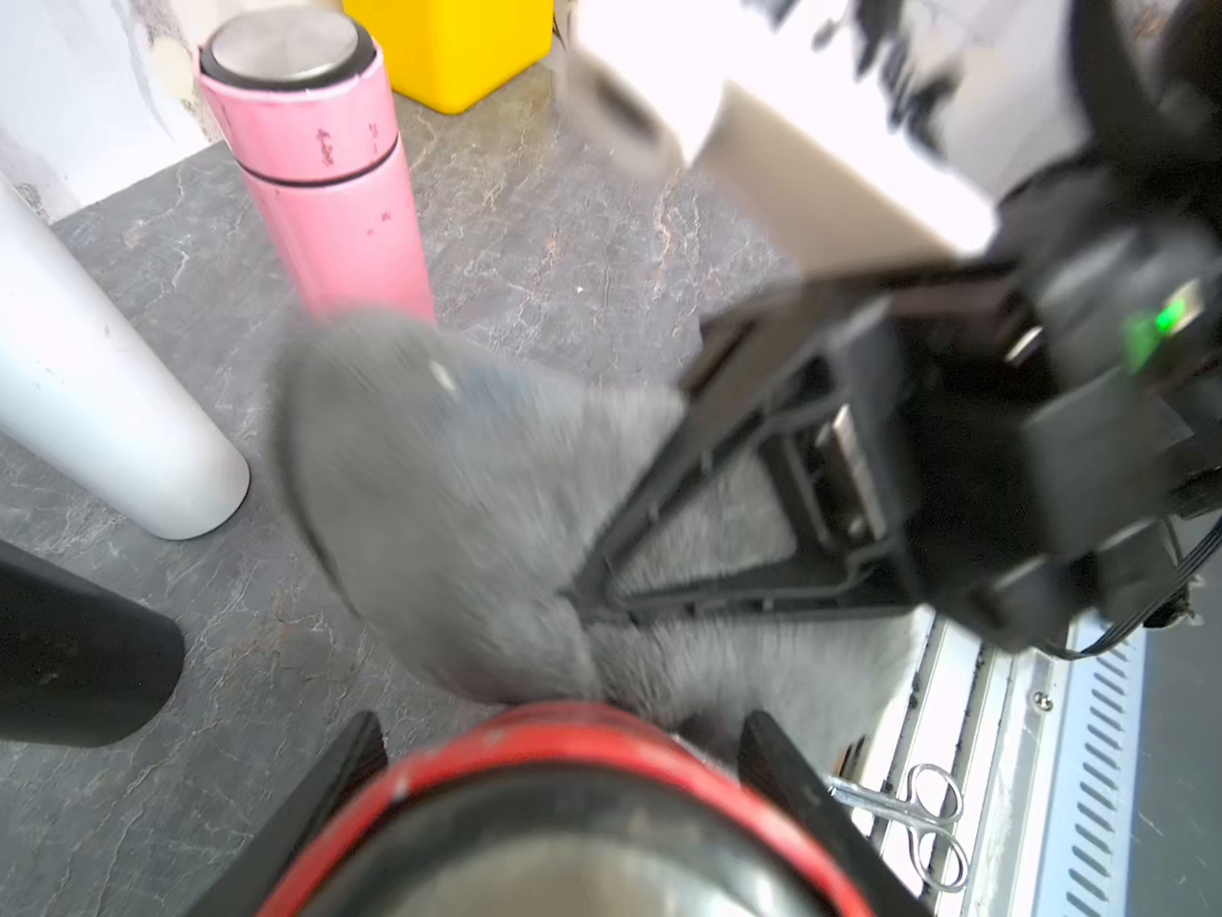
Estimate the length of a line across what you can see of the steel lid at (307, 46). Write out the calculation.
Actual span ≈ 5.7 cm
Edges: (201, 55), (371, 41)
Apparent span = √((371 - 201)² + (55 - 41)²) = 171 px
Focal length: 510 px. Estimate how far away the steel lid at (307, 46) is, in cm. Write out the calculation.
Distance from the camera = focal length × actual span / apparent span = 510 × 5.7 / 171 = 17.0 cm
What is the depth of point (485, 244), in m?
0.467
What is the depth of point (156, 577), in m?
0.298
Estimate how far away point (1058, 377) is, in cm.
8.2
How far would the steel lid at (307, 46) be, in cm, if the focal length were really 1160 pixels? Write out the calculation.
Distance from the camera = focal length × actual span / apparent span = 1160 × 5.7 / 171 = 38.7 cm
